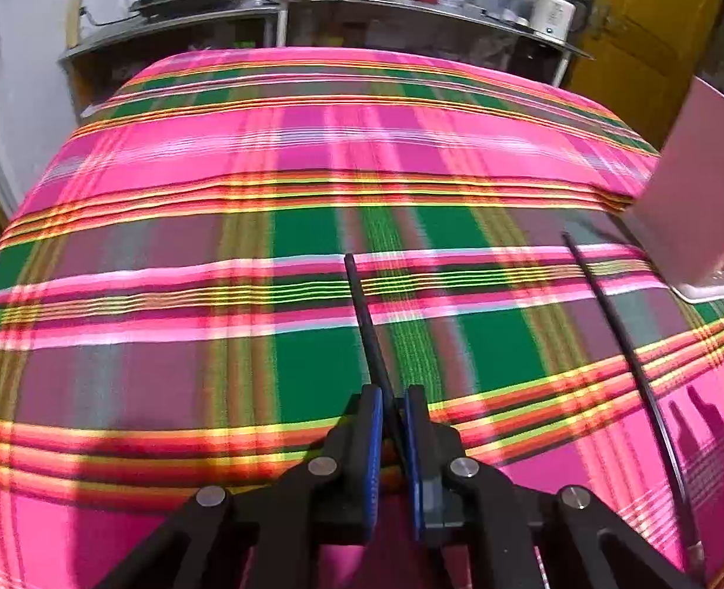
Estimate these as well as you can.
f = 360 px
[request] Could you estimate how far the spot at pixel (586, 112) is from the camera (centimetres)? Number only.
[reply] 42.7
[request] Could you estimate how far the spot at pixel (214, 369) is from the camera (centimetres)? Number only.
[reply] 12.8
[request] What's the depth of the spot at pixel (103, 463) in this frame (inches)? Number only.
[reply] 3.8
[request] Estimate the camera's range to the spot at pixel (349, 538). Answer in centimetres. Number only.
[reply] 6.6
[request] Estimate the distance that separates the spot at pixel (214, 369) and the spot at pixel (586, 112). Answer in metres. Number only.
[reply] 0.587
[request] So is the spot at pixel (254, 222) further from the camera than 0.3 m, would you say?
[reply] nope
